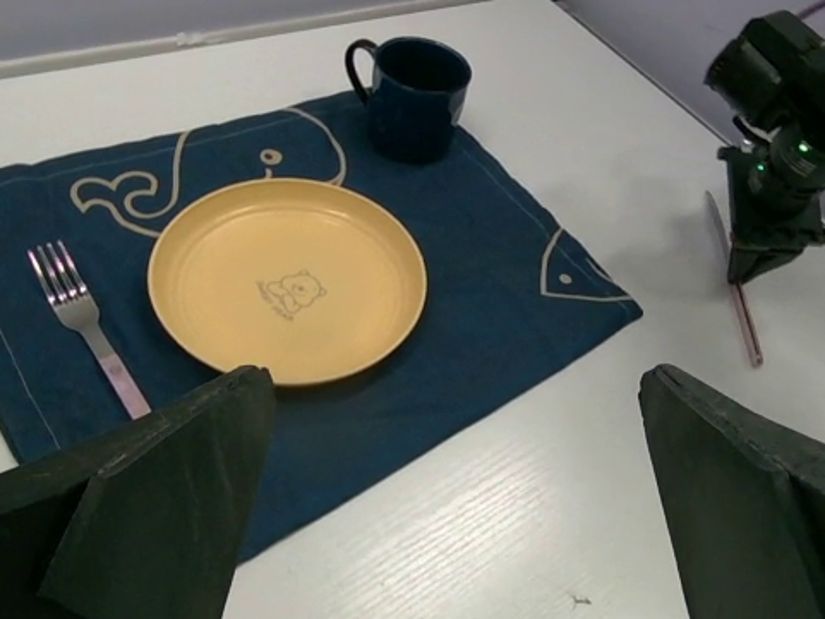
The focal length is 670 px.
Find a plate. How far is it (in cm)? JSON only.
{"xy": [290, 276], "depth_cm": 51.6}
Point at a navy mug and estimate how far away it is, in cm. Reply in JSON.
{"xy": [415, 96], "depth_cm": 58.1}
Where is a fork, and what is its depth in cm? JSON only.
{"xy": [64, 288], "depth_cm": 46.4}
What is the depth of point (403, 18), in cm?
80.7
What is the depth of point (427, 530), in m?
0.426
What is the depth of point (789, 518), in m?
0.079
